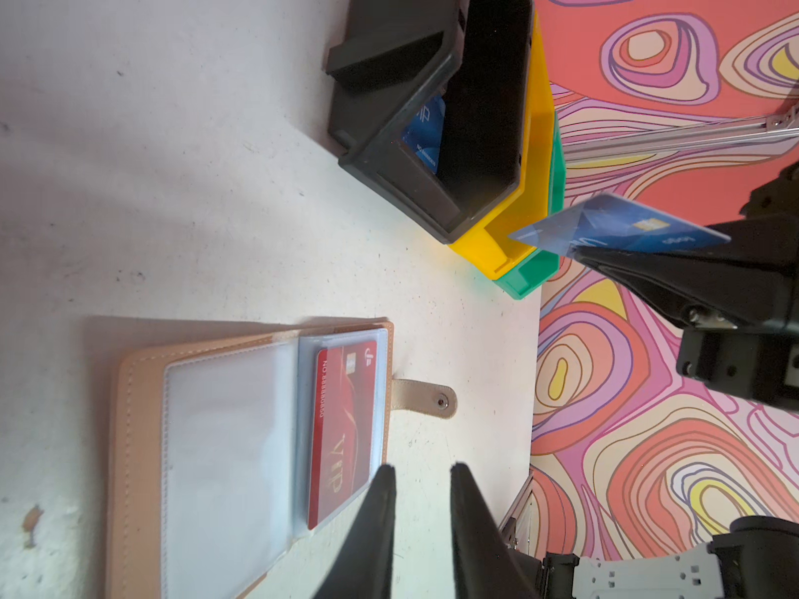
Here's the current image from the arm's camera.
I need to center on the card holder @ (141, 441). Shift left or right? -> With respect to the fingers, the card holder @ (141, 441) is located on the left.
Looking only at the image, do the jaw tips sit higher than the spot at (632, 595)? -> Yes.
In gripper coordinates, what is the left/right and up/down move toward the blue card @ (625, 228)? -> Aligning the claw with the blue card @ (625, 228) in the end effector's frame takes 9 cm right and 5 cm up.
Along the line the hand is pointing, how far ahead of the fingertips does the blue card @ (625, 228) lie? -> Along the gripper's pointing direction, the blue card @ (625, 228) lies ahead of the fingertips by 8 cm.
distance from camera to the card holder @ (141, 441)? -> From the lens, the card holder @ (141, 441) is about 11 cm away.
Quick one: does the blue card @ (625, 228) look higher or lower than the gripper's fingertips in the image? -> The blue card @ (625, 228) is higher in the image.
